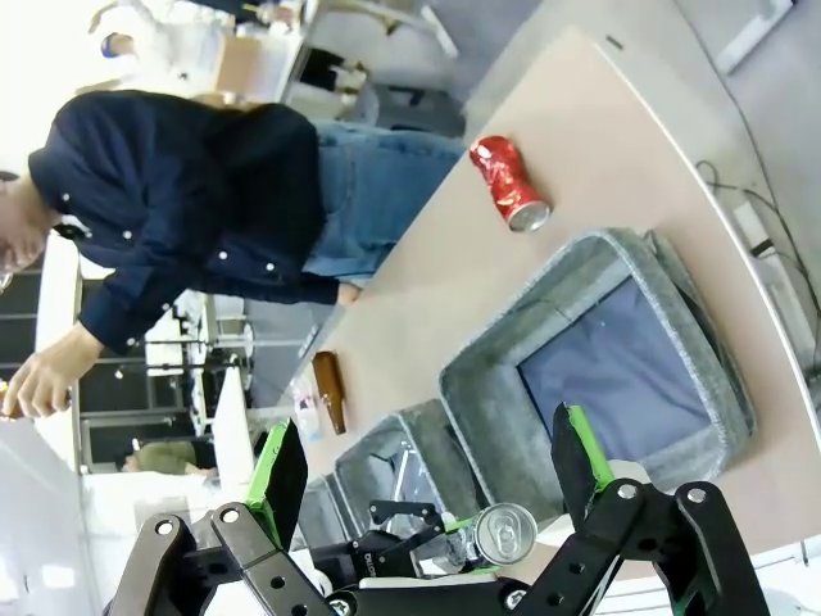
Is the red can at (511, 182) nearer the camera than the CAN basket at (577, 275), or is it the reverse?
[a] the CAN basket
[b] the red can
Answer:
[a]
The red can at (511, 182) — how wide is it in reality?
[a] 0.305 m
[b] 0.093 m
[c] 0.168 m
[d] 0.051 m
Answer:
[d]
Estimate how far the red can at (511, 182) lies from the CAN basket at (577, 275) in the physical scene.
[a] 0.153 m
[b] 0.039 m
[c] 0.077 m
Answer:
[a]
